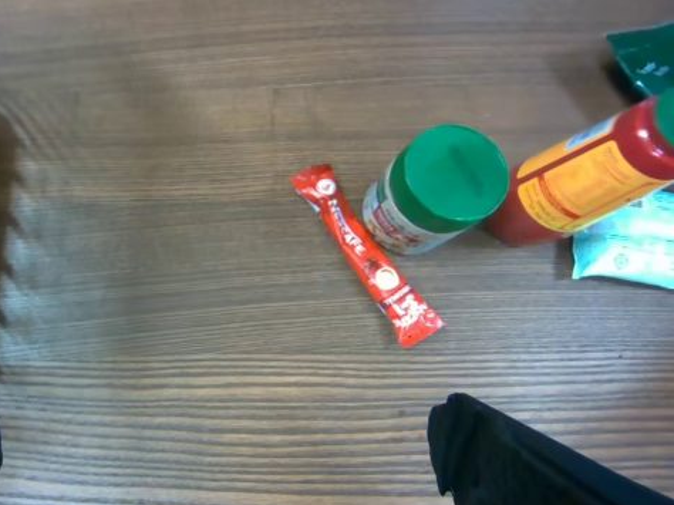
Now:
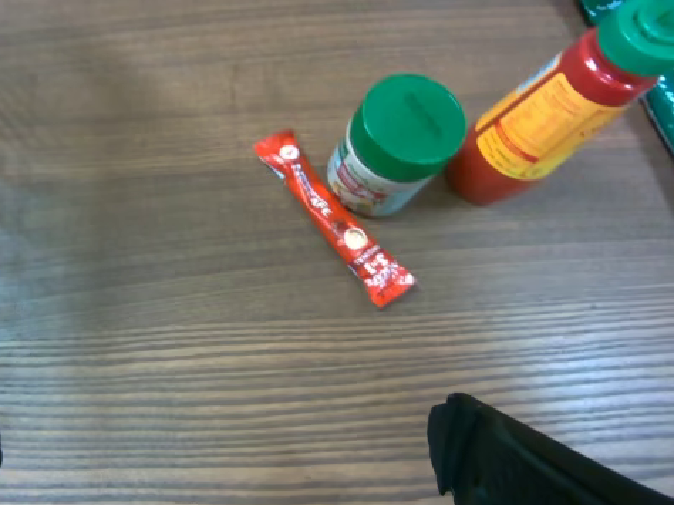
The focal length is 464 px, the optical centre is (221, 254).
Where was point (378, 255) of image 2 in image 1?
[409, 296]
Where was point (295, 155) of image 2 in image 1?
[331, 190]
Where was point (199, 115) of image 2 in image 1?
[238, 142]
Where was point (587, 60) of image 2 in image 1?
[641, 131]
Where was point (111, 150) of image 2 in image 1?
[150, 174]
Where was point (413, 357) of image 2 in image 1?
[435, 397]
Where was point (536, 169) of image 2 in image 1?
[576, 224]
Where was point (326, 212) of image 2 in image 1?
[359, 250]
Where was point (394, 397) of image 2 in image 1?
[414, 435]
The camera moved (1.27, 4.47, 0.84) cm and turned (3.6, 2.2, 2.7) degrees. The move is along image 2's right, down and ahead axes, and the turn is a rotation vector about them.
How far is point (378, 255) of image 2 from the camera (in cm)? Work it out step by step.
Match in image 1: (409, 296)
Lens distortion: small
With the camera's turn undone = (409, 296) rotated by (-3.6, -2.2, -2.7) degrees = (392, 316)
Parallax in y = 316 - 255 = 61 px
Pixels from centre = 316 - 254 = 62 px
Depth = (focal length · move down - pixels from centre · move ahead) / parallax = (464 · 4.47 - 62 · 0.84) / 61 = (2074.08 - 52.08) / 61 = 2022 / 61 = 33.1 cm
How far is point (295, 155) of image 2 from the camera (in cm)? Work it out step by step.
Match in image 1: (331, 190)
Lens distortion: small
With the camera's turn undone = (331, 190) rotated by (-3.6, -2.2, -2.7) degrees = (309, 215)
Parallax in y = 215 - 155 = 60 px
Pixels from centre = 215 - 254 = -39 px
Depth = (focal length · move down - pixels from centre · move ahead) / parallax = (464 · 4.47 - (-39) · 0.84) / 60 = (2074.08 - (-32.76)) / 60 = 2106.84 / 60 = 35.1 cm
